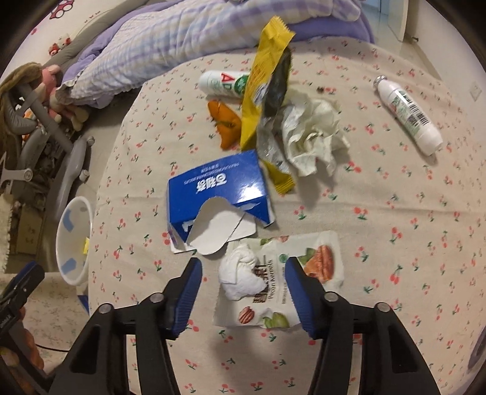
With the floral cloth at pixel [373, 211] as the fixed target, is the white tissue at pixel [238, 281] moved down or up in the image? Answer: up
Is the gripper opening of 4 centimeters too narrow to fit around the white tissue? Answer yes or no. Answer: no
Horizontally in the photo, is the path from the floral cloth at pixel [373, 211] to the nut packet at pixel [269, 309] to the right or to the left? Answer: left
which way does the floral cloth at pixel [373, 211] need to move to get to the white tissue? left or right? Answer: left
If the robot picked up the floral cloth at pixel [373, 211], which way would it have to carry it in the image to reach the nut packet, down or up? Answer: down
